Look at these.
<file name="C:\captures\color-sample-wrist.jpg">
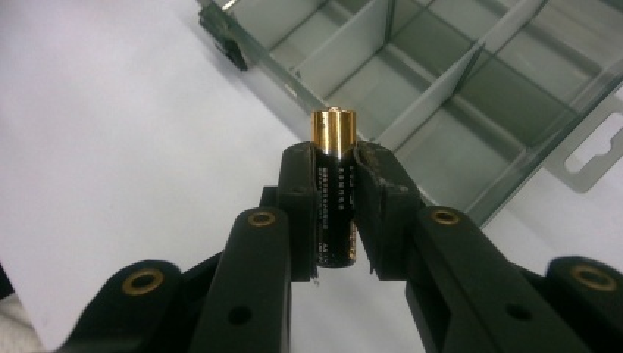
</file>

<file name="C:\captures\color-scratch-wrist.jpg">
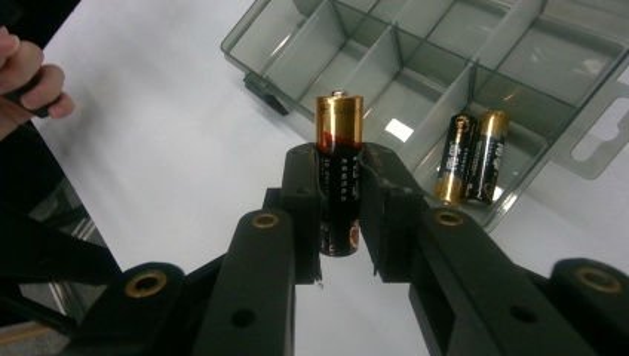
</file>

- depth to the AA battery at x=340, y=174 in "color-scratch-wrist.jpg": 3.4 in
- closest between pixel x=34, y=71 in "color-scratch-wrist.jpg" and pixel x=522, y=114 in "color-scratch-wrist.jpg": pixel x=522, y=114 in "color-scratch-wrist.jpg"
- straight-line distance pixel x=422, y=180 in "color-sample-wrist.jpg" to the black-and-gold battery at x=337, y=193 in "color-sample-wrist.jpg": 3.3 in
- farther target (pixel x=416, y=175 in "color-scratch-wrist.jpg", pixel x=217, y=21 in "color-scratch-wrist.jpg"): pixel x=217, y=21 in "color-scratch-wrist.jpg"
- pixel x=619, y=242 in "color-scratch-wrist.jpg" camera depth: 5.7 in
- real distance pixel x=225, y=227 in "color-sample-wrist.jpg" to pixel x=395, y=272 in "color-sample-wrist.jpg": 4.4 in
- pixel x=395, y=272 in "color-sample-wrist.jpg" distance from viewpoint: 3.2 in
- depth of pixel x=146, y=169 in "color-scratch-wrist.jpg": 10.8 in
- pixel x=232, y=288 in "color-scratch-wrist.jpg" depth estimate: 2.0 in
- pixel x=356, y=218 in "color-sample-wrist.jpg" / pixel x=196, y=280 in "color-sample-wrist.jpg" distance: 1.9 in
